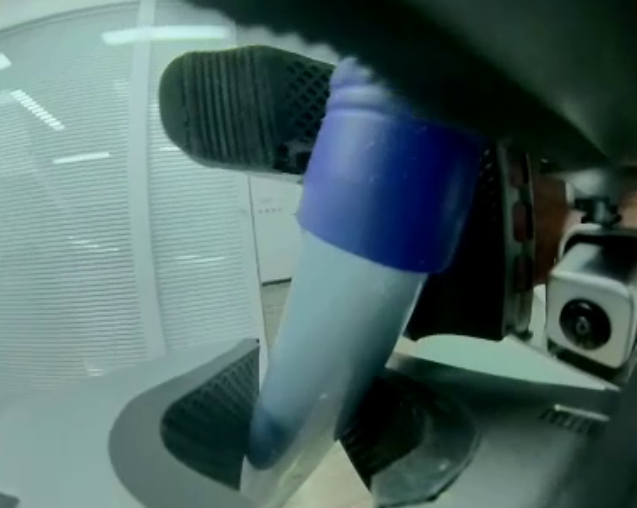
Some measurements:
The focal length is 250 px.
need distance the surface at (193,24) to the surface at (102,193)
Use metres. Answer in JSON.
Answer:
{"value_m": 1.016}
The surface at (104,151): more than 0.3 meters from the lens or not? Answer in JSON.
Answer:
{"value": true}
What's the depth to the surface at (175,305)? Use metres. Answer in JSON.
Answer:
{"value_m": 1.026}
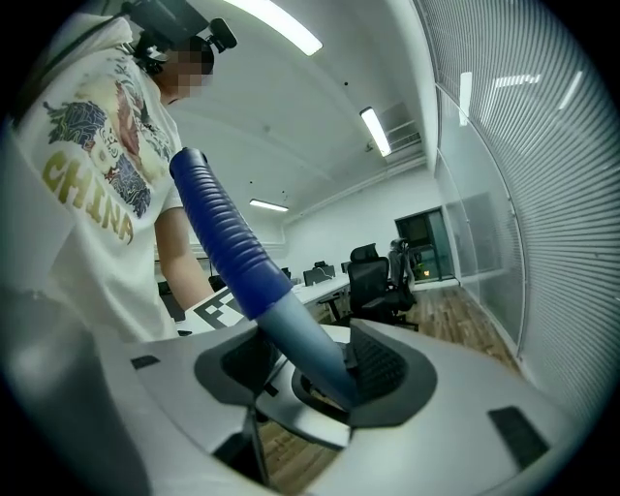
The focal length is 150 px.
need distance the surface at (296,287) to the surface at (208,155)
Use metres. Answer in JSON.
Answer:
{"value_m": 3.097}
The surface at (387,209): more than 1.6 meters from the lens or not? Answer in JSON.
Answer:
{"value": true}
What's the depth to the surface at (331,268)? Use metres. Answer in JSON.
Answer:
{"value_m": 2.821}
